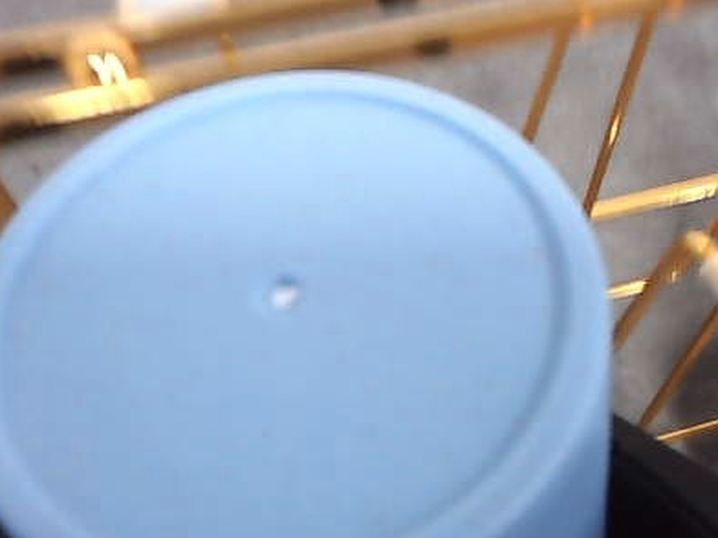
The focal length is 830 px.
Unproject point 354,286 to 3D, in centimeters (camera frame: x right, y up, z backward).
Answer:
(0.0, -0.2, -7.8)

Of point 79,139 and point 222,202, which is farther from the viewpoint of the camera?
point 79,139

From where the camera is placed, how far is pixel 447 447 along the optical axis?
69 millimetres

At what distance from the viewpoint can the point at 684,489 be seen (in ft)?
0.33

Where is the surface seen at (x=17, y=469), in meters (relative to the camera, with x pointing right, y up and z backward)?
(-0.029, -0.017, -0.070)

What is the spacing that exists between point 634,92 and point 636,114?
0.042 feet

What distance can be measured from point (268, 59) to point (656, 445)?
0.246ft

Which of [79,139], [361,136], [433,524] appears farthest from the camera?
[79,139]

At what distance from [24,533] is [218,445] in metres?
0.02

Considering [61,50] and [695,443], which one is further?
[695,443]

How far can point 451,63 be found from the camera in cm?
35.2

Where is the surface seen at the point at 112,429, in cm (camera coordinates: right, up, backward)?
(-2.1, -1.4, -7.2)

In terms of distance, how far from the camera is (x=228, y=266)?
8.1 centimetres

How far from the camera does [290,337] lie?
0.248 ft

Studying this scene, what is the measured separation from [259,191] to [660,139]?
0.28 meters

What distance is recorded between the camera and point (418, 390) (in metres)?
0.07

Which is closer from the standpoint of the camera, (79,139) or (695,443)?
(695,443)

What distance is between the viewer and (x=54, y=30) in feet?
1.22

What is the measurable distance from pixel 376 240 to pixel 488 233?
1.1 cm

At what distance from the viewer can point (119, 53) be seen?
0.366ft

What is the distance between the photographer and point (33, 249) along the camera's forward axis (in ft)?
0.27

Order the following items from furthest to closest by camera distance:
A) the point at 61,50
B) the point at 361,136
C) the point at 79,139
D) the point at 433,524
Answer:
the point at 79,139 > the point at 61,50 > the point at 361,136 > the point at 433,524
